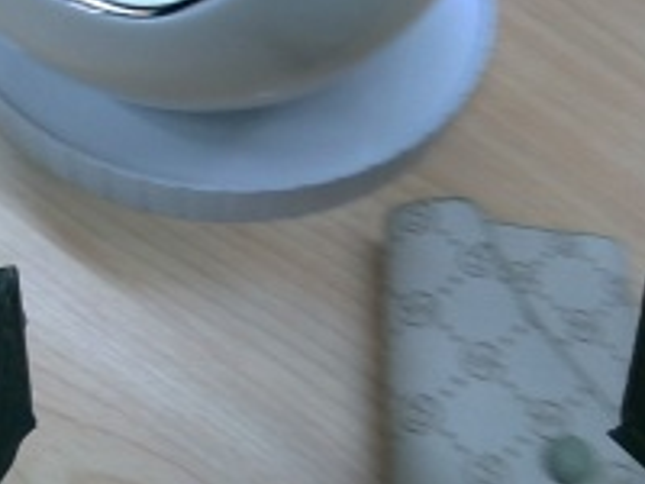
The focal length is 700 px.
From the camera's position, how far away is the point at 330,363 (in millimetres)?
175

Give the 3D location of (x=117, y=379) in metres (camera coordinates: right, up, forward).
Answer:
(-0.049, -0.033, 0.163)

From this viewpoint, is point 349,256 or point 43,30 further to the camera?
point 349,256

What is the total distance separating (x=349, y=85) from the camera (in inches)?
7.87

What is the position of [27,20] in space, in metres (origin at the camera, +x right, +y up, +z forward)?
(-0.058, 0.043, 0.133)

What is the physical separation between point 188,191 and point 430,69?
0.081 metres

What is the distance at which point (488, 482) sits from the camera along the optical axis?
5.65 inches

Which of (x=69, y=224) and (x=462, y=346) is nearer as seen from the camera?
(x=462, y=346)

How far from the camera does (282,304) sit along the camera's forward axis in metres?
0.180

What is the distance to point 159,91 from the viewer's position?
0.149m

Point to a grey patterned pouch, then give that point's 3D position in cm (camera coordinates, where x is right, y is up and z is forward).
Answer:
(517, 414), at (4.1, -3.6, 15.0)

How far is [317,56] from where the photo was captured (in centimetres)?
14.6

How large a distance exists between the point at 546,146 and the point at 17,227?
0.510ft

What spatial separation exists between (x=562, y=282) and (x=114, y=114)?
122mm

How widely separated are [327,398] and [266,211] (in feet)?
0.168

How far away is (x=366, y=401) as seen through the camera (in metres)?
0.173

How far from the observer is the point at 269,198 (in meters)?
0.182

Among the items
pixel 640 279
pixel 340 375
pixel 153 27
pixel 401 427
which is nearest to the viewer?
pixel 153 27
